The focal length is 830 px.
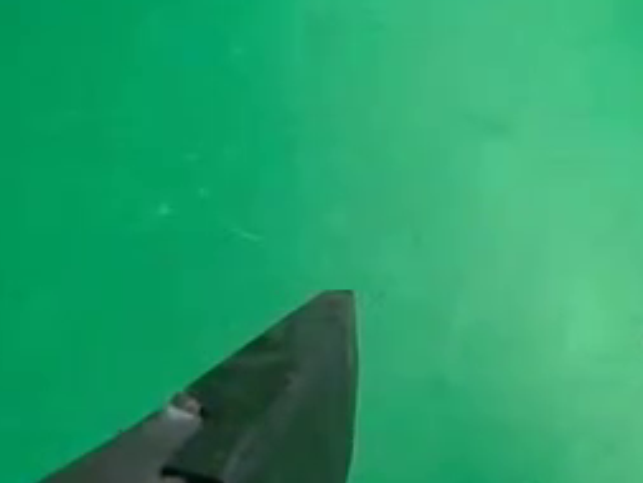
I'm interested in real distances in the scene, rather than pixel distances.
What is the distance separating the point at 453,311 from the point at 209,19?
122mm

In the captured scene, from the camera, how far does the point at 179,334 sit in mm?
241

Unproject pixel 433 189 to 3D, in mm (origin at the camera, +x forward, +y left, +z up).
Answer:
(239, -33, 15)

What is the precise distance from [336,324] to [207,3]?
0.654 ft

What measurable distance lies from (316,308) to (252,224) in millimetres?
150

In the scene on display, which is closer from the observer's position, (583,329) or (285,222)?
(583,329)

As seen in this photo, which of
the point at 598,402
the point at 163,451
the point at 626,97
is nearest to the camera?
the point at 163,451

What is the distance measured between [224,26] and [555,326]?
139 millimetres

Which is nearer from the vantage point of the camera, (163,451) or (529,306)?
(163,451)

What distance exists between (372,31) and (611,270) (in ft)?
0.340

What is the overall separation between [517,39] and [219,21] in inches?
3.73

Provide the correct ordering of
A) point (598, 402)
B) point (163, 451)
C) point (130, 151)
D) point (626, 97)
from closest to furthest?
point (163, 451) < point (598, 402) < point (626, 97) < point (130, 151)

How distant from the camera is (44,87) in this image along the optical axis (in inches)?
10.64

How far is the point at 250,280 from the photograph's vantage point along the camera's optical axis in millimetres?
241

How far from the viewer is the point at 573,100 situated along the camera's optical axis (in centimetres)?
23.8

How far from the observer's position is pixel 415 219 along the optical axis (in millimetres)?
237

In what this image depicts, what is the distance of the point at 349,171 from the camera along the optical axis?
245 mm

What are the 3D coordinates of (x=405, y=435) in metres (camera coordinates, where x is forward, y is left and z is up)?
(0.222, -0.023, -0.052)

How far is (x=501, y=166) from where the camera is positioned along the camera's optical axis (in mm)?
237

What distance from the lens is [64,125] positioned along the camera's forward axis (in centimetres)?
26.5

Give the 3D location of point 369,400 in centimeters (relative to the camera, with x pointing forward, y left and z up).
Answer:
(22.7, -1.4, -4.3)

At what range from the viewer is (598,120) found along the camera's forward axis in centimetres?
23.5
